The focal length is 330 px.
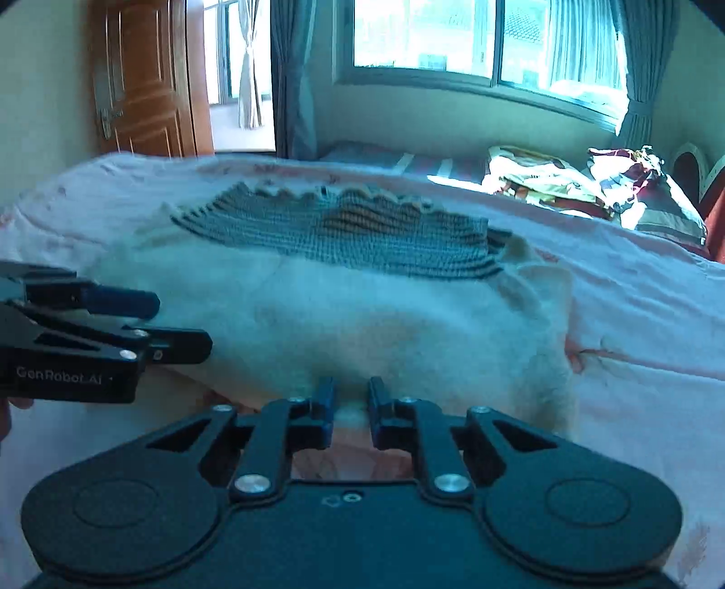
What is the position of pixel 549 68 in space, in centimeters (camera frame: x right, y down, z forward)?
(115.3, -140.2, 134.9)

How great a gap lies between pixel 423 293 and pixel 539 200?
42.93 inches

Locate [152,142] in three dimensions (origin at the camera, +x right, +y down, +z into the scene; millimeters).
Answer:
(-1365, -1130, 1803)

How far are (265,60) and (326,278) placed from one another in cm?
408.3

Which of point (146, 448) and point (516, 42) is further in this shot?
point (516, 42)

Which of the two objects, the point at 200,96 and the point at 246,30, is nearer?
the point at 200,96

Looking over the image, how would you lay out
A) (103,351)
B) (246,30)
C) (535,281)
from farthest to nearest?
(246,30) > (535,281) > (103,351)

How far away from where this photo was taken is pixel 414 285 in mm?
236

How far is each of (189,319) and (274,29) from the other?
201.5 centimetres

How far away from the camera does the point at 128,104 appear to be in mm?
1509

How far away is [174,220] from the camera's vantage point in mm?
330

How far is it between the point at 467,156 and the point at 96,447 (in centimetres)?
193.2

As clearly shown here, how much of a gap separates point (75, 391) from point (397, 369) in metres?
0.143

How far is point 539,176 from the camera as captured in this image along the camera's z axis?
1.102m

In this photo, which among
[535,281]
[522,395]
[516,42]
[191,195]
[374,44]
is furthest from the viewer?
[374,44]

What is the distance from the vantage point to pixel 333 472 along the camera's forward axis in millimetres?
138

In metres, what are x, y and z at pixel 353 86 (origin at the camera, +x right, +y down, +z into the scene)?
(0.000, -1.253, 1.617)

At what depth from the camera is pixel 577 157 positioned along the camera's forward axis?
142.1cm

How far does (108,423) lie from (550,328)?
278mm

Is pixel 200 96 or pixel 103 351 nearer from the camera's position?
pixel 103 351

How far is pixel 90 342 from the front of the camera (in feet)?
0.300

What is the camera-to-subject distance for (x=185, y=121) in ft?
6.529

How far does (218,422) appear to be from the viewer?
8.0 centimetres
